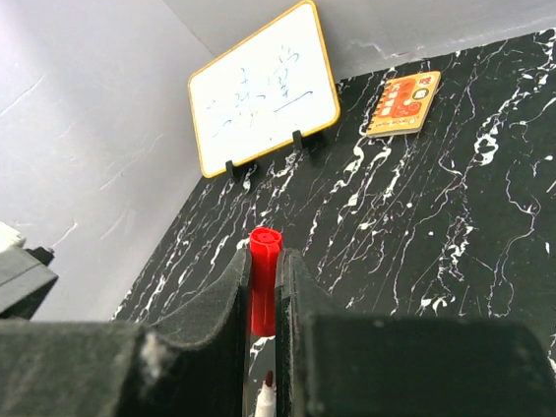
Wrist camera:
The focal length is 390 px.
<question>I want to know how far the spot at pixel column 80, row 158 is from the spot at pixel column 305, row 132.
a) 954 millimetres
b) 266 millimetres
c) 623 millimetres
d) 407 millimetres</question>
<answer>d</answer>
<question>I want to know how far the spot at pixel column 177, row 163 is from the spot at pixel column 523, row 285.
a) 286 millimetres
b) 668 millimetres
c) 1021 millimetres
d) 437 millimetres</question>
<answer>b</answer>
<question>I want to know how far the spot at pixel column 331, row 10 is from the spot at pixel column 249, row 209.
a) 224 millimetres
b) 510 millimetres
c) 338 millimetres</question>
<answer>c</answer>
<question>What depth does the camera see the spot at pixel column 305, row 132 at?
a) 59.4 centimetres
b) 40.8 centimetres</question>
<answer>a</answer>
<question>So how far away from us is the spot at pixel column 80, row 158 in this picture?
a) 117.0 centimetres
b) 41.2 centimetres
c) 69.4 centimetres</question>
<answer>c</answer>
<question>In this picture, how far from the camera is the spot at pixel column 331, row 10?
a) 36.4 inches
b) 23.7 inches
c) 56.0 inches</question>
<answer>b</answer>
